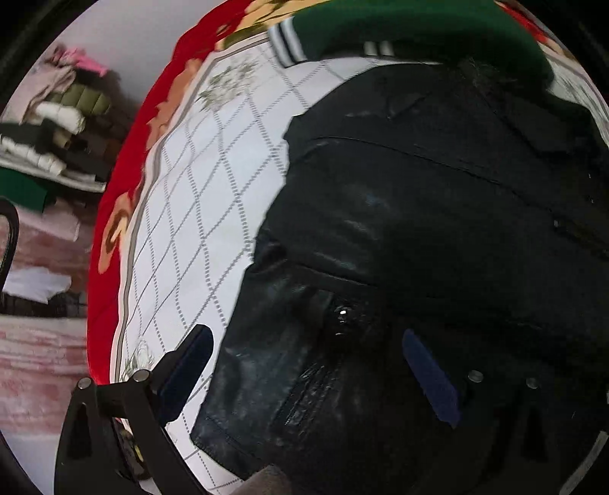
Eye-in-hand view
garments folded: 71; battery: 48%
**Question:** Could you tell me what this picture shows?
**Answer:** A black leather jacket lies on a white quilted cover with a criss-cross pattern, with a green striped garment above it, a red patterned blanket beneath and a pile of clothes off to the left.

**Question:** In this image, which is closer: the white bedspread seen at (213, 213) or the red flowered blanket seen at (126, 190)?
**Answer:** the white bedspread

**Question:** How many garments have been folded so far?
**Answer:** 71 garments

**Question:** What's the distance from my viewpoint to the point at (186, 179)? No need to be exact.
**Answer:** about 26 centimetres

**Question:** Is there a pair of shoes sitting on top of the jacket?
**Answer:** No, there are no shoes on the jacket.

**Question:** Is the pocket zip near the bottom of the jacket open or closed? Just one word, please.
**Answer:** Closed

**Question:** Range to the point at (126, 155)? No need to be exact.
**Answer:** about 36 centimetres

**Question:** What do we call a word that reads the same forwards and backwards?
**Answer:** A word that reads the same in both directions is called a palindrome.

